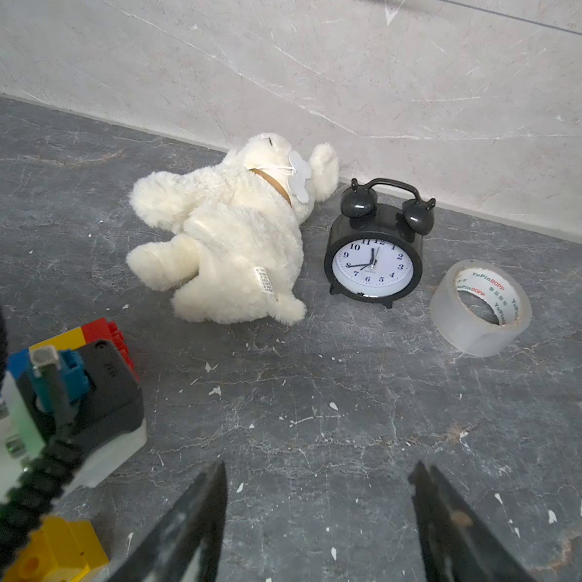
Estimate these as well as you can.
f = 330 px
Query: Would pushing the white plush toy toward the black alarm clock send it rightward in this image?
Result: Yes.
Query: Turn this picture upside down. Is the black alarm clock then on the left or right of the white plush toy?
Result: Left.
